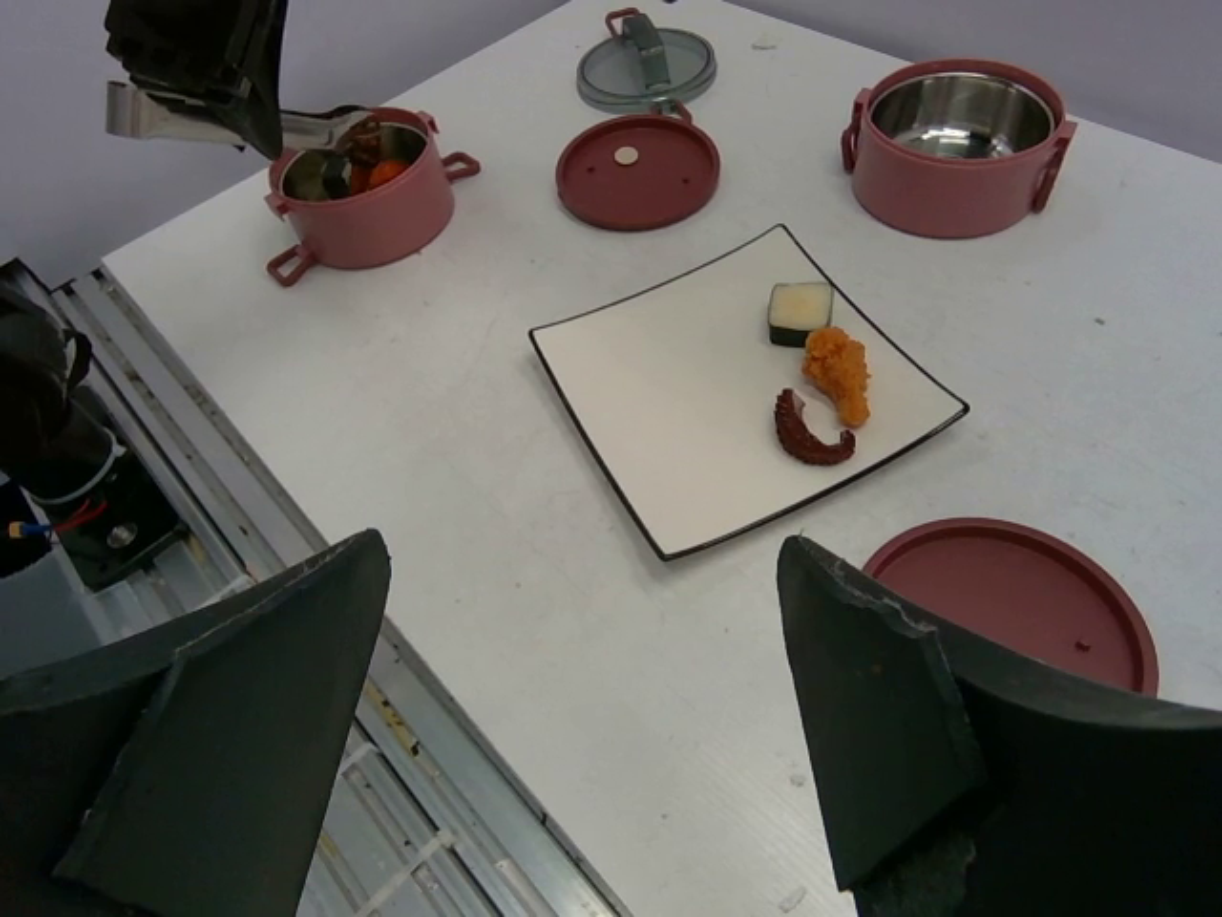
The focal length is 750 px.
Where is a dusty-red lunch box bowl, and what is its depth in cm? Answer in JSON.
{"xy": [995, 125], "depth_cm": 59.7}
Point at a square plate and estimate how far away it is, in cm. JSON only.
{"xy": [669, 377], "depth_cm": 51.5}
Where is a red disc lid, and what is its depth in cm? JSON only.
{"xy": [1007, 581], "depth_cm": 40.8}
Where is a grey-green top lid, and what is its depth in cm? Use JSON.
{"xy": [642, 67], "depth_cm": 73.1}
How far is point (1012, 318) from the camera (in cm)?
52.3
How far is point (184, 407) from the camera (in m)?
0.586
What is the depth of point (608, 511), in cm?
47.3
